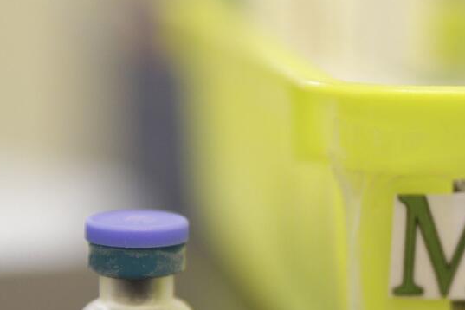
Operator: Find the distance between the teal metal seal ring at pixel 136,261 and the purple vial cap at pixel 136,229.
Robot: 0.4 cm
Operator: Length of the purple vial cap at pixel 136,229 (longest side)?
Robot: 1.4 cm
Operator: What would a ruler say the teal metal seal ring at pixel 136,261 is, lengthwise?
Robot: 1.3 cm
